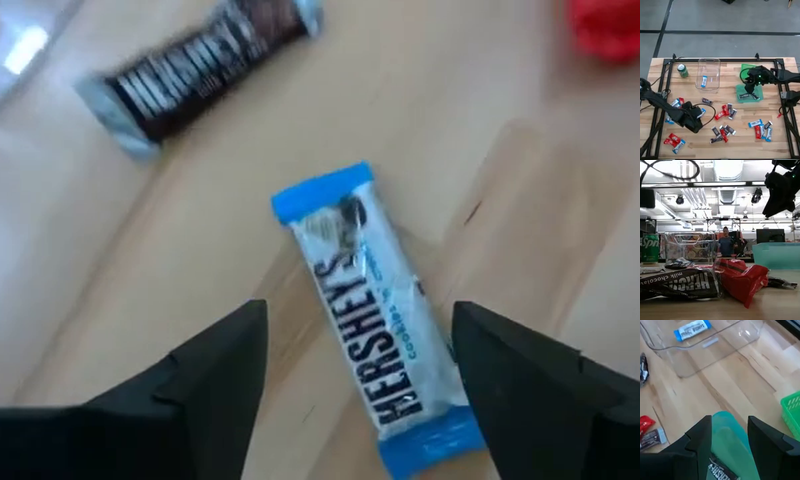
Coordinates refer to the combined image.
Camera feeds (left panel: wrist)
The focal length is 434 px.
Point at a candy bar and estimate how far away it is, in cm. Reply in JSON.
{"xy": [384, 317], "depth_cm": 12.5}
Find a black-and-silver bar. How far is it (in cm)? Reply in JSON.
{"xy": [201, 63], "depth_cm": 14.4}
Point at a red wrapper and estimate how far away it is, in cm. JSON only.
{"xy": [631, 24], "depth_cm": 12.5}
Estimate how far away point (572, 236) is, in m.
0.131
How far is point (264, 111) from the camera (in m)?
0.152
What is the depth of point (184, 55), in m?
0.144
